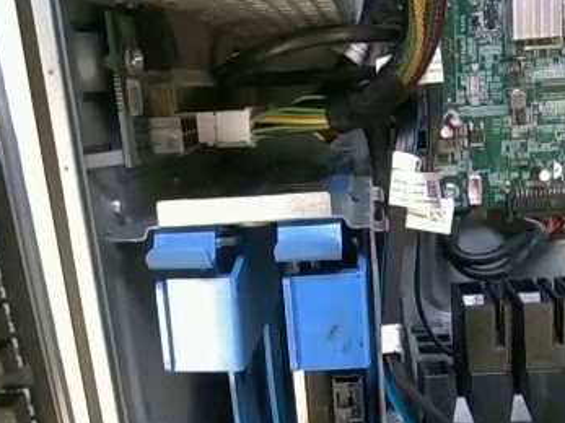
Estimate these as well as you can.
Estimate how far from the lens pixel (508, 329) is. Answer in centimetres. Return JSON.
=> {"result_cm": 22}
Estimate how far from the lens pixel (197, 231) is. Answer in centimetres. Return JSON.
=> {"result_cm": 17}
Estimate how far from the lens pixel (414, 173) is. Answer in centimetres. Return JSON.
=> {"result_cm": 23}
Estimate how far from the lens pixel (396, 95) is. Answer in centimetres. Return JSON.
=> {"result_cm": 22}
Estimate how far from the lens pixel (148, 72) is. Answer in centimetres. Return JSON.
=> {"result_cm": 19}
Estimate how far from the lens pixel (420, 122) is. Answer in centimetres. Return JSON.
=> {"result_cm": 25}
